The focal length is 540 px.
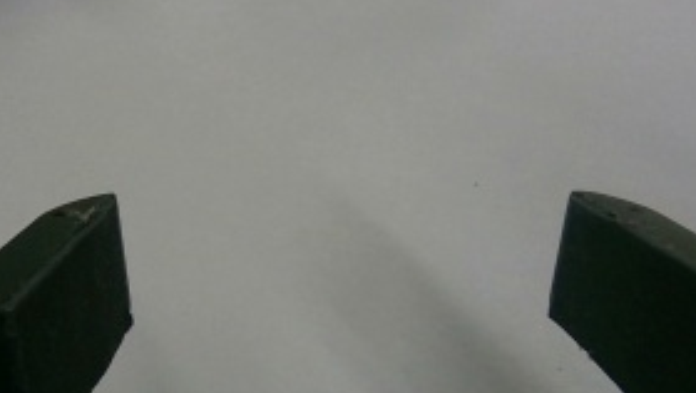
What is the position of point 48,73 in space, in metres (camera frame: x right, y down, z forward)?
(-0.145, -0.060, 0.253)

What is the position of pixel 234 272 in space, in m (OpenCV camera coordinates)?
(-0.036, 0.024, 0.170)

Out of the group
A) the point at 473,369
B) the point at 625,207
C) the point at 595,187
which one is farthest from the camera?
the point at 595,187

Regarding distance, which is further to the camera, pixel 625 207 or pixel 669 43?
pixel 669 43

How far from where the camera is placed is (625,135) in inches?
6.56

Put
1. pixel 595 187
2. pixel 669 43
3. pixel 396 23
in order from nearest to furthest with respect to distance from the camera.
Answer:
pixel 595 187 → pixel 669 43 → pixel 396 23

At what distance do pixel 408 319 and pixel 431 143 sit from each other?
61mm

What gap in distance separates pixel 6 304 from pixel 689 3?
8.37 inches

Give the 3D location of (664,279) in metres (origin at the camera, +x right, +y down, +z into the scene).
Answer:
(0.044, 0.012, 0.079)

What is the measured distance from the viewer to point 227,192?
0.619 ft

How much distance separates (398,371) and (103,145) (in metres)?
0.153

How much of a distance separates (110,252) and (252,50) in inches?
6.09

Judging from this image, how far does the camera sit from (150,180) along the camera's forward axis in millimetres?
200

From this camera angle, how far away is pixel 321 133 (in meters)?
0.194

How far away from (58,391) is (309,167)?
0.125 metres

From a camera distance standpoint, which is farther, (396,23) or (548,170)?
(396,23)

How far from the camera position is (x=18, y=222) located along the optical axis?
204 millimetres

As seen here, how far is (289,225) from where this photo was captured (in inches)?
6.90

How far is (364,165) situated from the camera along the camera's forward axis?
0.182 meters

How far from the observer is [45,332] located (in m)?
0.067

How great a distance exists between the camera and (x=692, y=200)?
0.496 feet

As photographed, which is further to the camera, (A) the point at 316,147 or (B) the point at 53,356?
(A) the point at 316,147
